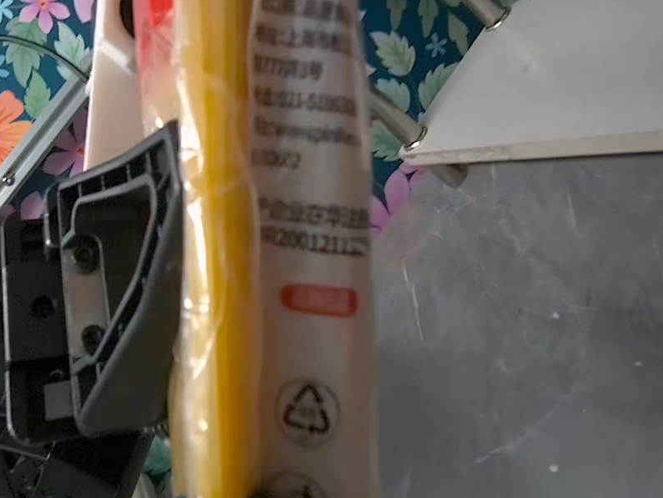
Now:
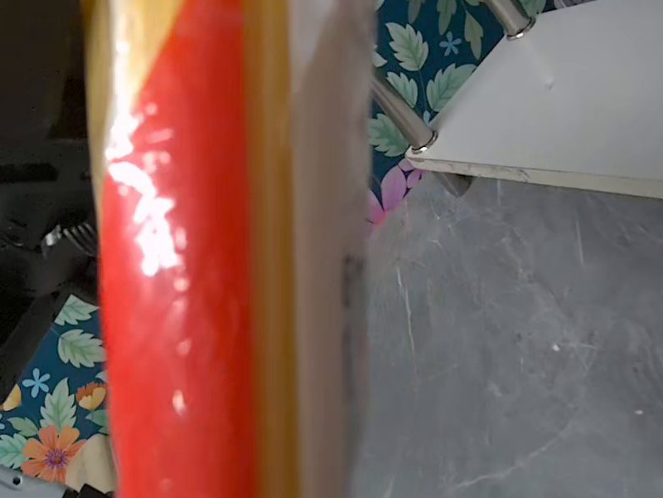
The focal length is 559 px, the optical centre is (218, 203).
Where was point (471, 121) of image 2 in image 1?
[459, 112]
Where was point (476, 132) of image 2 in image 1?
[464, 122]
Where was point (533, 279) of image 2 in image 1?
[530, 253]
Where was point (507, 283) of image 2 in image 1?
[506, 261]
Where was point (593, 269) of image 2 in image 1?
[586, 234]
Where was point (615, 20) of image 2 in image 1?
out of view
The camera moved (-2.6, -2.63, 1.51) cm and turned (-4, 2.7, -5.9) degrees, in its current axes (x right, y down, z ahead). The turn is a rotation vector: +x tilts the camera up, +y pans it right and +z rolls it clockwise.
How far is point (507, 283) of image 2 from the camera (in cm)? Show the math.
Same point in image 1: (506, 261)
Lens distortion: small
Without the rotation = (506, 261) rotated by (4, -2.7, 5.9) degrees = (467, 248)
Disparity in x = 467 − 507 = -40 px
Pixels from centre = 467 − 218 = 249 px
Depth = (focal length × move right − pixels from centre × move ahead) / disparity = (559 × (-2.6) − 249 × 1.51) / (-40) = (-1453.4 − 375.99) / (-40) = -1829.39 / (-40) = 45.7 cm
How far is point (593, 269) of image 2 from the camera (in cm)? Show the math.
Same point in image 1: (586, 234)
Lens distortion: small
Without the rotation = (586, 234) rotated by (4, -2.7, 5.9) degrees = (545, 230)
Disparity in x = 545 − 593 = -48 px
Pixels from centre = 545 − 218 = 327 px
Depth = (focal length × move right − pixels from centre × move ahead) / disparity = (559 × (-2.6) − 327 × 1.51) / (-48) = (-1453.4 − 493.77) / (-48) = -1947.17 / (-48) = 40.6 cm
